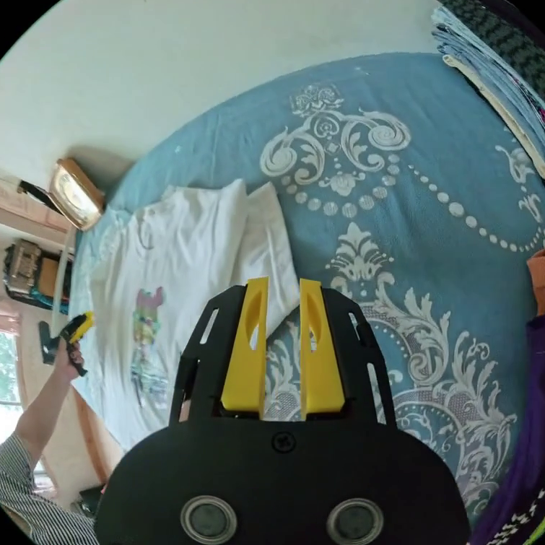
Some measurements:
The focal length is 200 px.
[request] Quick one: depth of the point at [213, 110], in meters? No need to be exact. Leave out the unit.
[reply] 0.45
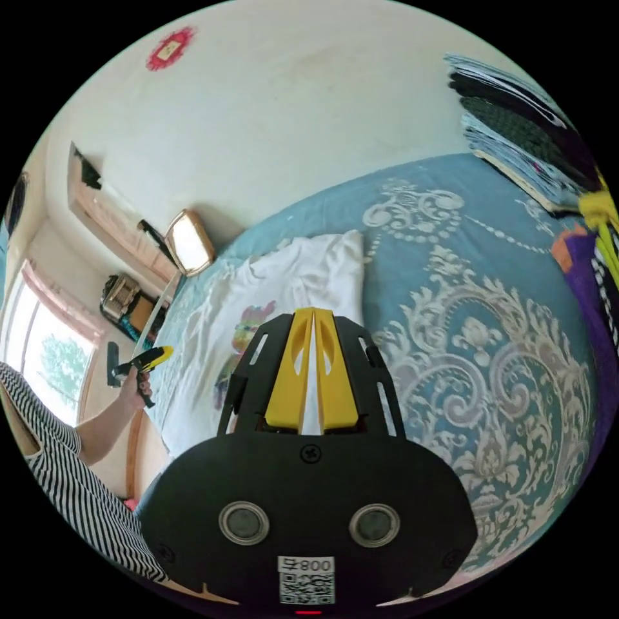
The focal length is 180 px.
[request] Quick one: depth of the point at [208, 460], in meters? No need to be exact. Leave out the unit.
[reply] 0.04
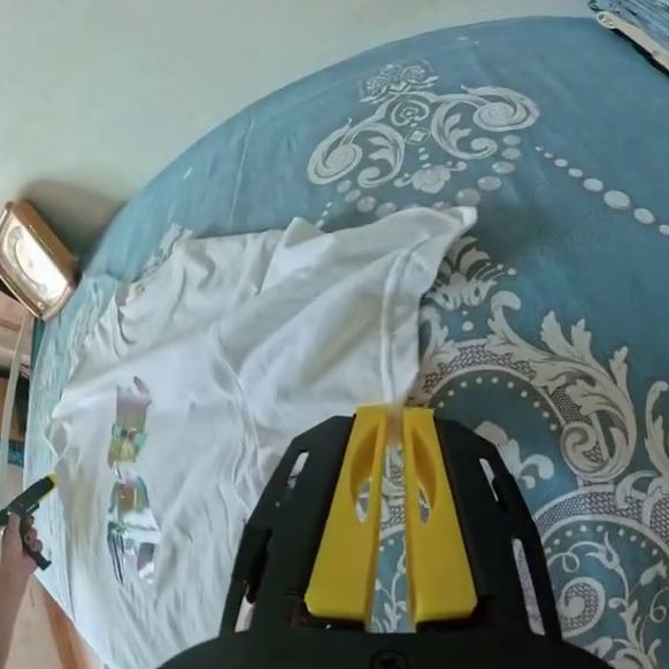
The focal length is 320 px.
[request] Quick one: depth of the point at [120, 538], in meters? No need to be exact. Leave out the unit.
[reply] 0.30
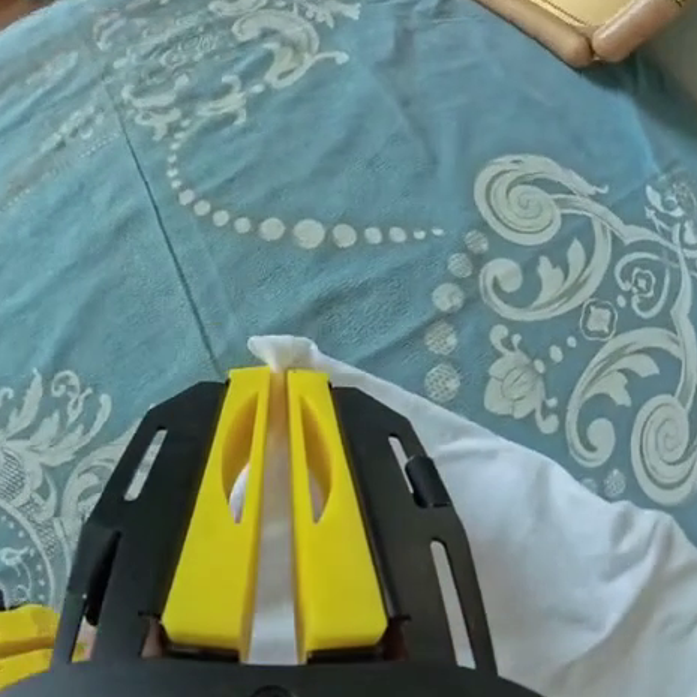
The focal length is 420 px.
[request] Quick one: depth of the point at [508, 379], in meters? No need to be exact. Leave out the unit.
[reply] 0.21
